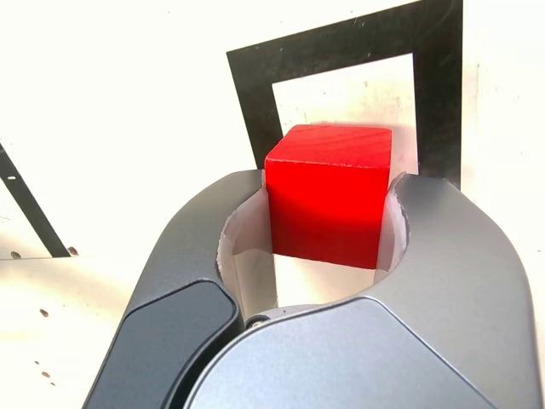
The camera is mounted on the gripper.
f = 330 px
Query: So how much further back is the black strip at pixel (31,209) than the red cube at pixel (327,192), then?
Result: My estimate is 130 mm.
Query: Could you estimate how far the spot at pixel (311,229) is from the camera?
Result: Maybe 116 mm.
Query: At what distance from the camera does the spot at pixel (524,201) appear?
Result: The camera is 151 mm from the spot at pixel (524,201).
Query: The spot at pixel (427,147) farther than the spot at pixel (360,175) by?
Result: Approximately 46 mm.
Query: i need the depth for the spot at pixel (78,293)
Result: Roughly 276 mm from the viewpoint.
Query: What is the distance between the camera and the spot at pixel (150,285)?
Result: Roughly 75 mm from the viewpoint.
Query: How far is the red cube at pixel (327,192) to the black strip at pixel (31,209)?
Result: Estimated: 232 mm.
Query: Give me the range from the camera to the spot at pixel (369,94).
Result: About 145 mm.
